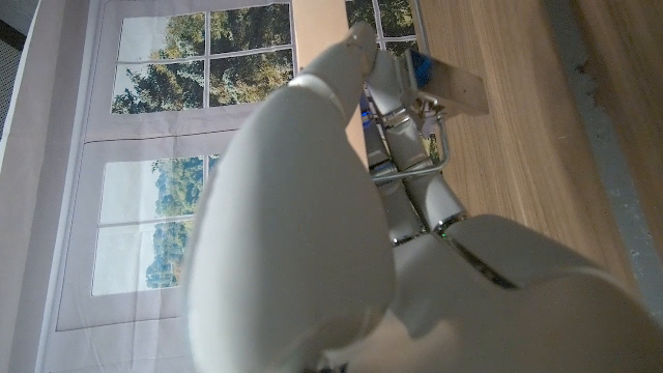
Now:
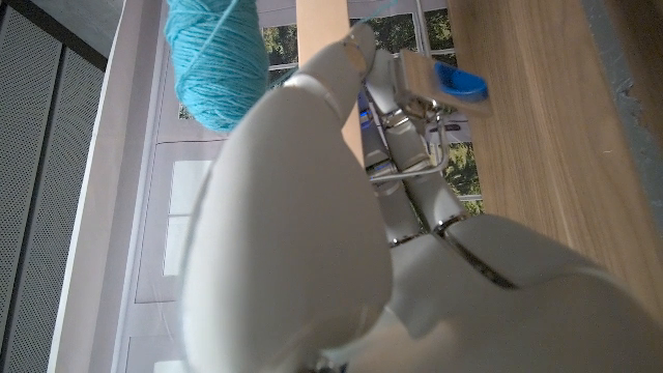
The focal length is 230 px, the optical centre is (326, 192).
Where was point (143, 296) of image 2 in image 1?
[67, 322]
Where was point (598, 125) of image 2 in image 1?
[553, 109]
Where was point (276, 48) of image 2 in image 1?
[224, 34]
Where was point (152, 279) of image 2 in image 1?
[78, 301]
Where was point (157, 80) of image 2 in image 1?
[86, 70]
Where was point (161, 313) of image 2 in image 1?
[89, 340]
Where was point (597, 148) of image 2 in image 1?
[553, 134]
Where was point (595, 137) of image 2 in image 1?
[550, 121]
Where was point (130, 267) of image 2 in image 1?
[51, 289]
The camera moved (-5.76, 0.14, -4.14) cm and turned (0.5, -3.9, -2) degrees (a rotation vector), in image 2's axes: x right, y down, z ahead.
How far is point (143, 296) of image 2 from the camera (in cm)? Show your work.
Same point in image 1: (67, 322)
Lens distortion: small, but non-square pixels can throw off triangulation
Depth by eye ≈ 47.9 cm
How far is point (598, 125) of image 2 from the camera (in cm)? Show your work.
Same point in image 1: (553, 109)
Lens distortion: small, but non-square pixels can throw off triangulation
Depth by eye ≈ 26.1 cm
